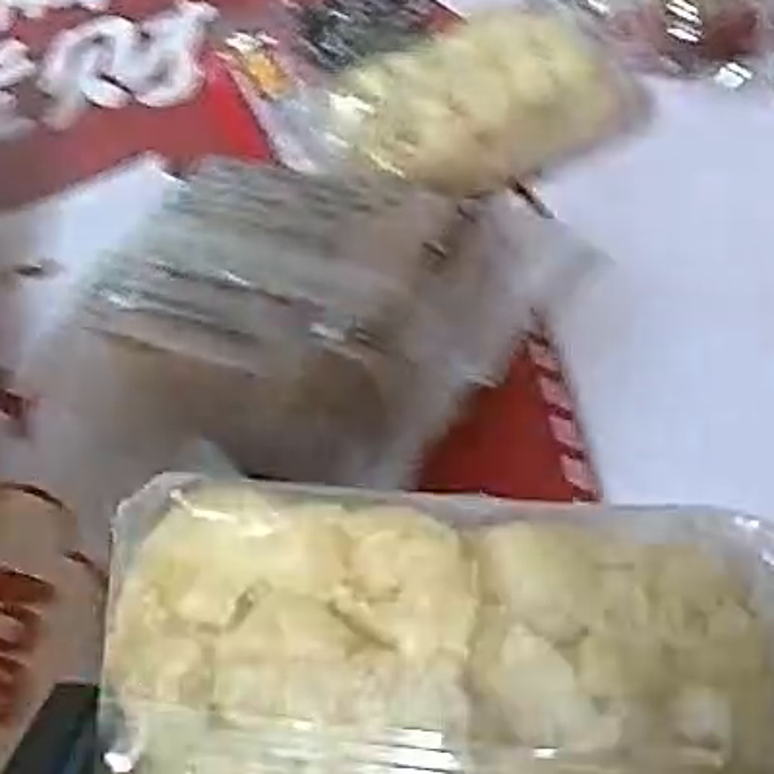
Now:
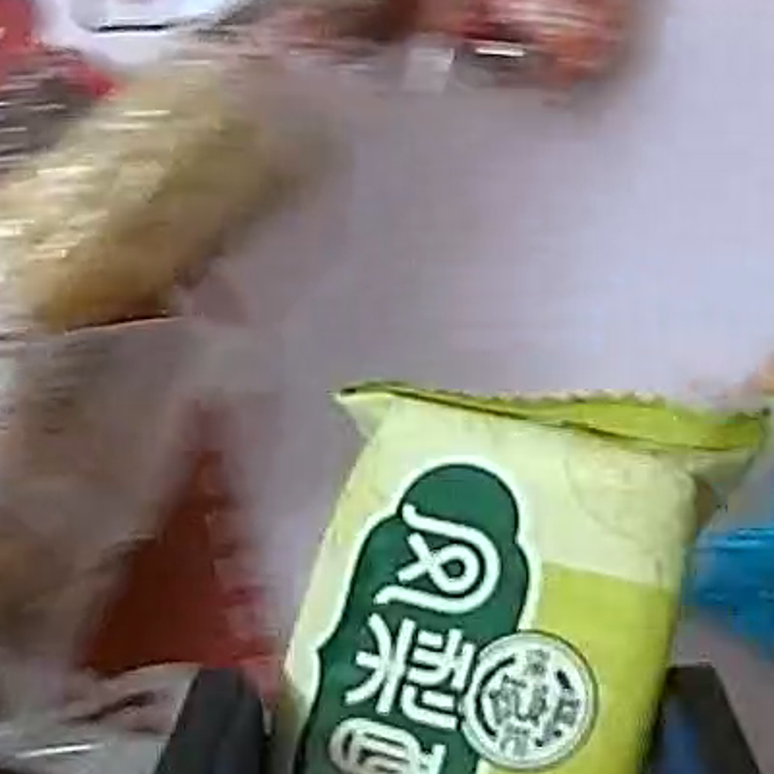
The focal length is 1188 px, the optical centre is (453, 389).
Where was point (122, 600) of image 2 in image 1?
[454, 436]
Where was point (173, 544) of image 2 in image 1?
[505, 399]
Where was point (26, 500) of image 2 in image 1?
[405, 324]
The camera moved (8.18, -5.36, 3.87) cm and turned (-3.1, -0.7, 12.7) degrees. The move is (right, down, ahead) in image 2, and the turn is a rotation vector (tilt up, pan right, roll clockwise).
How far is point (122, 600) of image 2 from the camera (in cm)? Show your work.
Match in image 1: (454, 436)
Lens distortion: too large to triangulate
Depth ≈ 26.8 cm
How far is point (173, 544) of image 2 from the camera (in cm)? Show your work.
Match in image 1: (505, 399)
Lens distortion: small
With the camera's turn undone = (505, 399) rotated by (3.1, 0.7, -12.7) degrees = (513, 322)
Parallax in x = 513 - 173 = 340 px
Pixels from centre = 513 - 453 = 60 px
Depth = (focal length × move right - pixels from centre × move ahead) / parallax = (1188 × 8.18 - 60 × 3.87) / 340 = (9717.84 - 232.2) / 340 = 9485.64 / 340 = 27.9 cm
